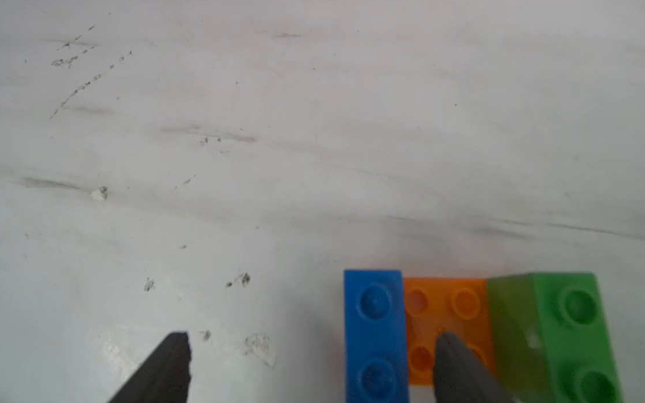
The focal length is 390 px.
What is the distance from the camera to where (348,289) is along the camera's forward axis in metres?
0.10

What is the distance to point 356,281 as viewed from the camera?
0.10m

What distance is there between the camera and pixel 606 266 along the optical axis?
0.15 metres

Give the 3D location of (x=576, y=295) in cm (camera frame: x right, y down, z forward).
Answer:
(6.1, 2.0, 9.9)

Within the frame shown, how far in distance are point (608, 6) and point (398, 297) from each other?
0.16 m

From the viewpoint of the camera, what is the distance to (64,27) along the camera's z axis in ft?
0.62

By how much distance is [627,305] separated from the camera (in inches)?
5.67

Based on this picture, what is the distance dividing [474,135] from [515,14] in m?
0.06

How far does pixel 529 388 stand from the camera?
0.350 ft

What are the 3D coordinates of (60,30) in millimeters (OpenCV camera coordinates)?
(-138, -84, 188)

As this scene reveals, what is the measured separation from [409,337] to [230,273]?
70 mm

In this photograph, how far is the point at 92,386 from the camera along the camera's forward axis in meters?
0.15

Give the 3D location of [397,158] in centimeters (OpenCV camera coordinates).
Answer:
(3.1, -1.8, 16.0)

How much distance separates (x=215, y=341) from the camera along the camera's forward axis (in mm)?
152

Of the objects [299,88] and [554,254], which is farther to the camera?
[299,88]

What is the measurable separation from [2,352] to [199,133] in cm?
11.0

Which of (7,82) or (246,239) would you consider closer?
(246,239)

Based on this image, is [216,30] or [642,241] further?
[216,30]

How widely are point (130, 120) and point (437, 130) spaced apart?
0.14 m

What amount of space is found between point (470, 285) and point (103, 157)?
0.520ft

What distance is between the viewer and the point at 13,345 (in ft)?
0.52
